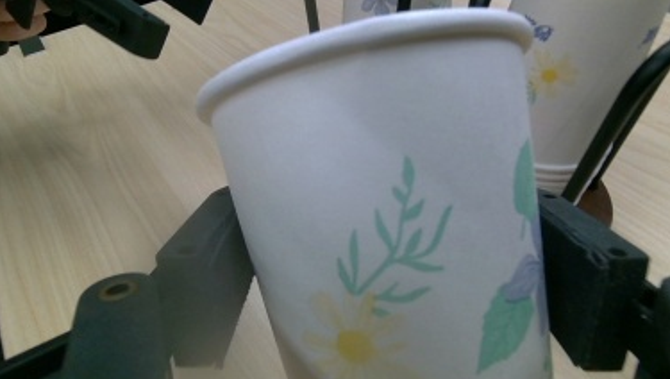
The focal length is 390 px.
I need to know: is the white paper cup at [388, 211] over 2 cm from the camera? Return a boolean.
True
Let me know the depth of the spot at [242, 81]. I need it in centimetres. Leave out the unit.
6.1
I'd like to know which is nearer the camera: the spot at [167, 199] or the spot at [190, 126].
spot at [167, 199]
Can you tell how far the spot at [531, 295] is from the camera? I need it in centimetres. Leave out the unit.
6.7
How much distance lies between the white paper cup at [388, 211] and the spot at [113, 45], point to point? I need it in centimetres. Leave out the unit.
45.6
Using depth, how far is the spot at [531, 295] from the spot at [167, 199]? I need it in centimetres. Leave out the unit.
24.1
